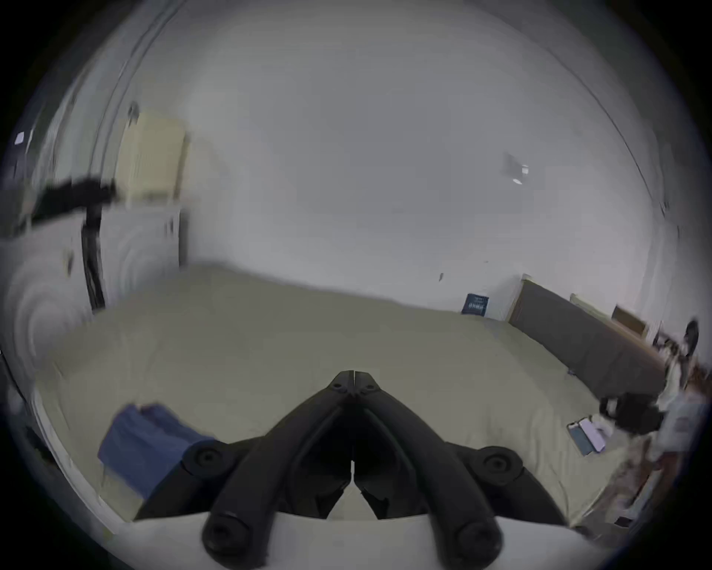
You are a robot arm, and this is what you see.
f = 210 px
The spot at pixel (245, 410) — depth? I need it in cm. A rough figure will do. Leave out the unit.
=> 34
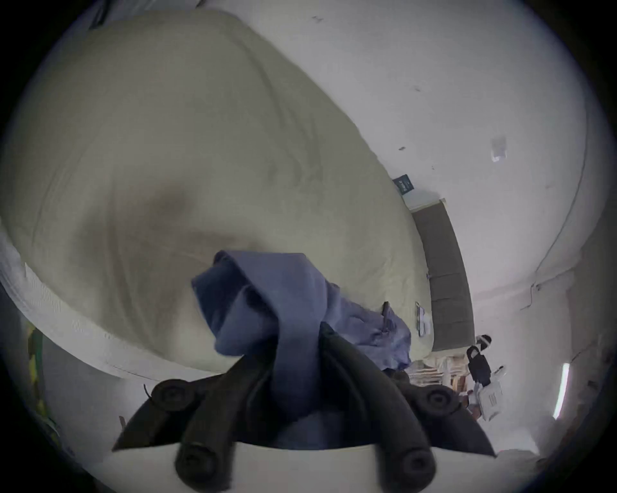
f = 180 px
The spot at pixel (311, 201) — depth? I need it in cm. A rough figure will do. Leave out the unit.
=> 36
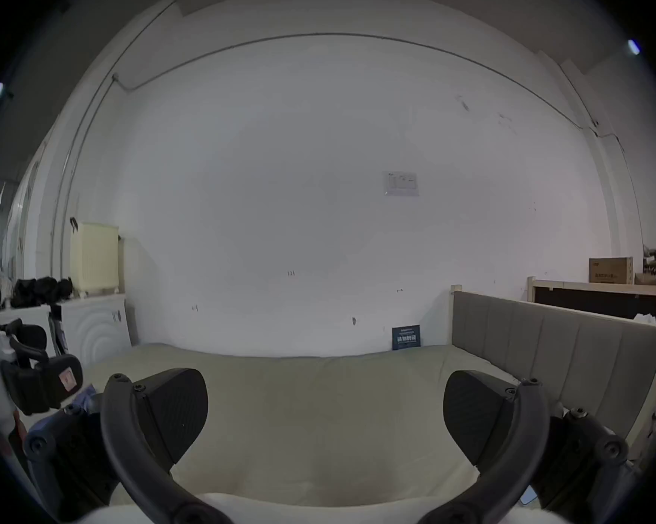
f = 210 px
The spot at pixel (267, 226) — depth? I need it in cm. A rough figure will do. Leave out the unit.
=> 116
